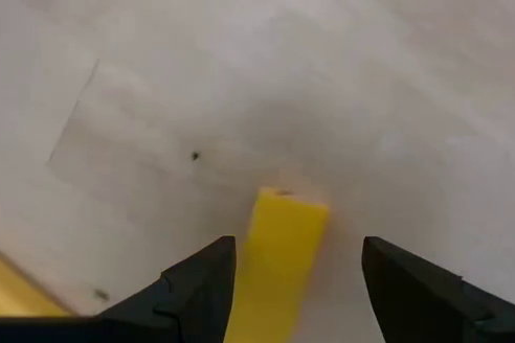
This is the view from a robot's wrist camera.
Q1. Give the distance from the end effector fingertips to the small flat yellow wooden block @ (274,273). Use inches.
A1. 0.7 in

